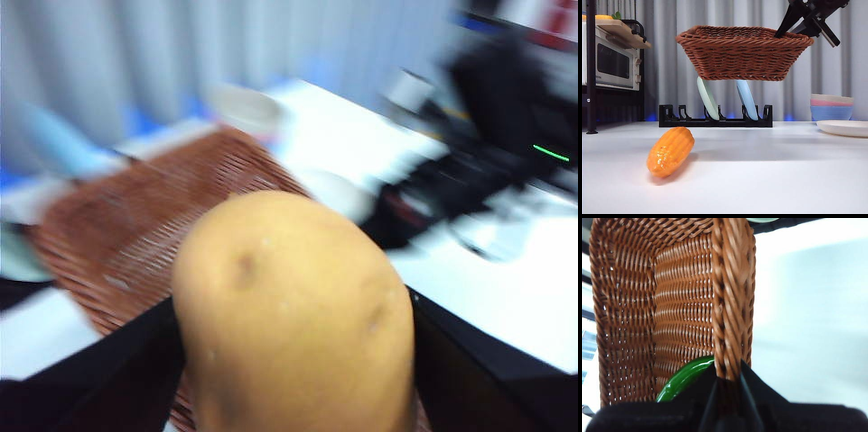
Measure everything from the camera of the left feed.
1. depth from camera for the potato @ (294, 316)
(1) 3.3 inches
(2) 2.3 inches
1
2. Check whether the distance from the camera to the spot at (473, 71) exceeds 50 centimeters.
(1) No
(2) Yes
1
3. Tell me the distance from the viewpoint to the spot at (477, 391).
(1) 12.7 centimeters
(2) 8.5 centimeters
2
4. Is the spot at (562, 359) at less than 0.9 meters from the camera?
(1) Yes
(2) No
1
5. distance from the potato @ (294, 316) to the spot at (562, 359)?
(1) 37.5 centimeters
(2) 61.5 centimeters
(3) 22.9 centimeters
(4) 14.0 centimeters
2
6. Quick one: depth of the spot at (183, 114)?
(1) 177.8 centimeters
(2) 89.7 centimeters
2
